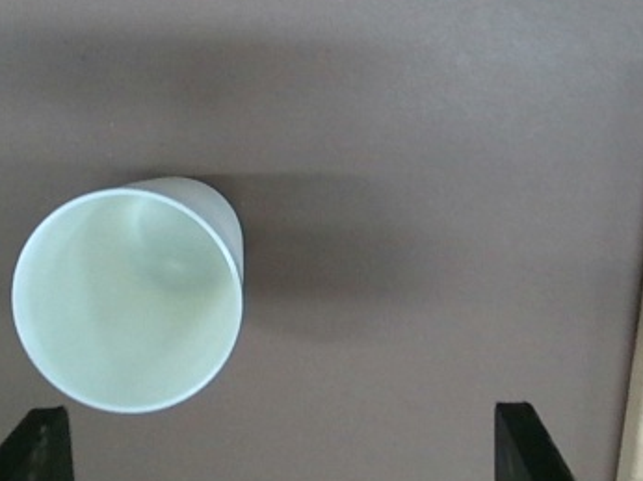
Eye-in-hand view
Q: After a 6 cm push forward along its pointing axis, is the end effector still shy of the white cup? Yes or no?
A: Yes.
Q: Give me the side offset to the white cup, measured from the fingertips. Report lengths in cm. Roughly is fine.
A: Left 7 cm.
